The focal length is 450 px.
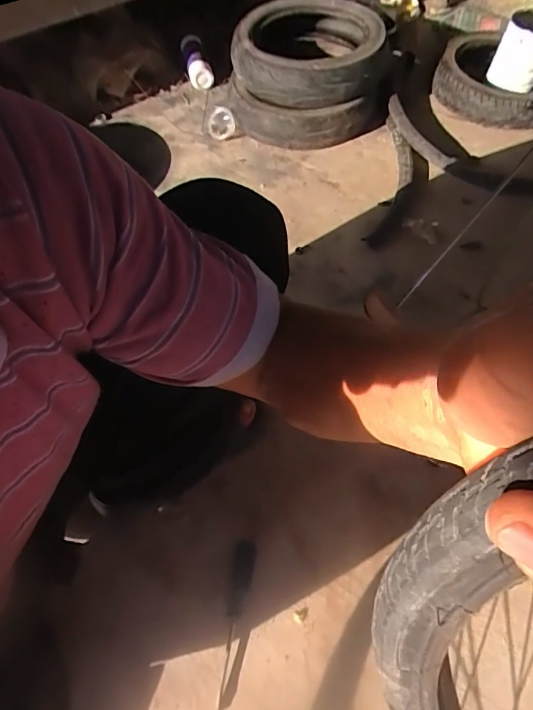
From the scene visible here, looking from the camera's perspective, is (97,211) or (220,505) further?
(220,505)

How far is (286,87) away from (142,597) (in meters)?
1.131

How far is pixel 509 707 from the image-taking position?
1.784ft

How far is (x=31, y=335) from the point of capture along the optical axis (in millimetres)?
231

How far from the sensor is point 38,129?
220 millimetres

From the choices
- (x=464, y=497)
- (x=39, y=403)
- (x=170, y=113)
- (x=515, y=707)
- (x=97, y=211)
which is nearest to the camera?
(x=464, y=497)

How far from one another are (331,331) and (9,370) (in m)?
0.189

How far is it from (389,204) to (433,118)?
1.246 feet

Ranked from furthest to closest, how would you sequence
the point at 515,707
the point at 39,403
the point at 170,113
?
the point at 170,113 > the point at 515,707 > the point at 39,403

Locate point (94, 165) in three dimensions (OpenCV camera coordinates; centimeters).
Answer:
(-9.1, -10.0, 23.5)

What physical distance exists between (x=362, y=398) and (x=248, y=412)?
48.4cm

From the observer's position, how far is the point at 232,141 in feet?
3.784

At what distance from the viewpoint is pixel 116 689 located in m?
0.563

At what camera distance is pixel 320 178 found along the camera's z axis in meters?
1.097

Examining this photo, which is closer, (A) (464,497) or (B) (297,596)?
(A) (464,497)

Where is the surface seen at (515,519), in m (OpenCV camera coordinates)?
(0.055, 0.036, 0.098)

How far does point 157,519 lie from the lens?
0.657 meters

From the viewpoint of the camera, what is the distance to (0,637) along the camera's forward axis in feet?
1.898

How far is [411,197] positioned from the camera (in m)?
1.037

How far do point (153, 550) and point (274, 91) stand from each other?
107.9cm

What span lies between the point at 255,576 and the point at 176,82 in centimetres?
130.4

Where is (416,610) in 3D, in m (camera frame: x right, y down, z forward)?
(0.056, 0.094, 0.165)

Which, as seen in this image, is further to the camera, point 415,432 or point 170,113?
point 170,113
